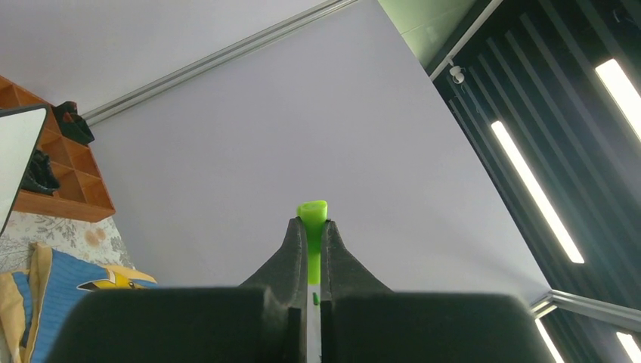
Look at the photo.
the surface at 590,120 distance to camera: 187.3 cm.
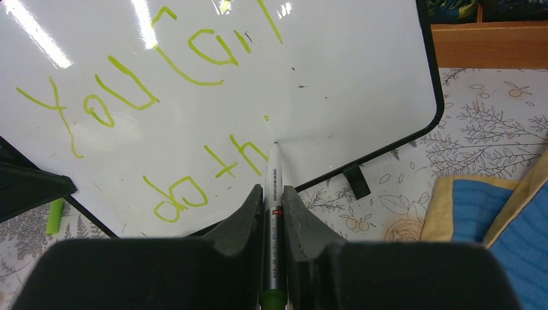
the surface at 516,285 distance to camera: 17.6 cm.
